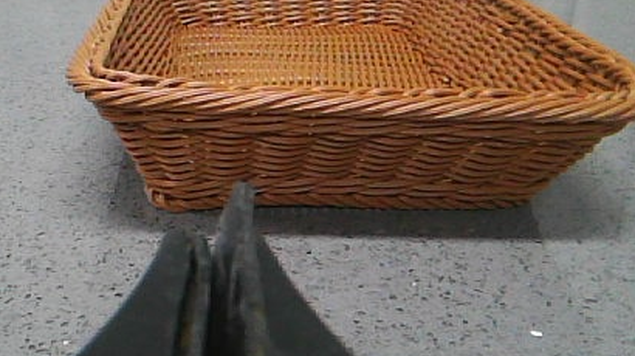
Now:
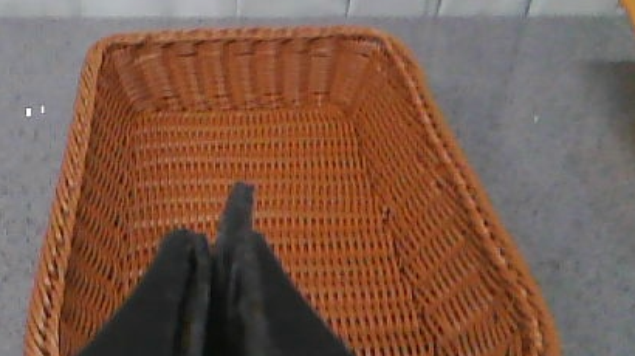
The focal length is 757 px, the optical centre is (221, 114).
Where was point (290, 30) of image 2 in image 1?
out of view
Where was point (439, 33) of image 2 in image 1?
hidden
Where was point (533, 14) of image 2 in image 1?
out of view
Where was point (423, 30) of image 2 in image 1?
hidden
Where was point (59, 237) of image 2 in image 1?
[104, 23]
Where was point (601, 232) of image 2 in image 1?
out of view
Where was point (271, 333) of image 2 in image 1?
on the gripper
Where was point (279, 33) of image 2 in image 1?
out of view
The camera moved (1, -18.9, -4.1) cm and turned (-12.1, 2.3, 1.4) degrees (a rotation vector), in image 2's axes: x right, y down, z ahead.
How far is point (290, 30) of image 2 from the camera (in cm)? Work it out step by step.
In image 1: out of view, so can't triangulate
Depth ≈ 60.2 cm
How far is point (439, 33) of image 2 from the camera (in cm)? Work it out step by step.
In image 1: hidden, so can't triangulate
Depth ≈ 75.4 cm
